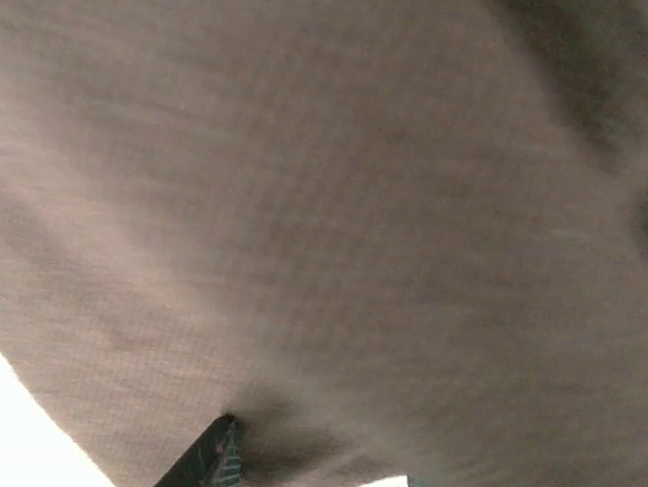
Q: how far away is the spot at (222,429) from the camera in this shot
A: 0.084 m
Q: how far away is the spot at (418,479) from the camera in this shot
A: 0.081 m
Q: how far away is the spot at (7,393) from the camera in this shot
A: 0.142 m
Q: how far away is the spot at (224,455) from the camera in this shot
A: 0.078 m
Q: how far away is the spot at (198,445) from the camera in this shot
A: 0.078 m
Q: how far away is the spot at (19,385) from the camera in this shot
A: 0.138 m
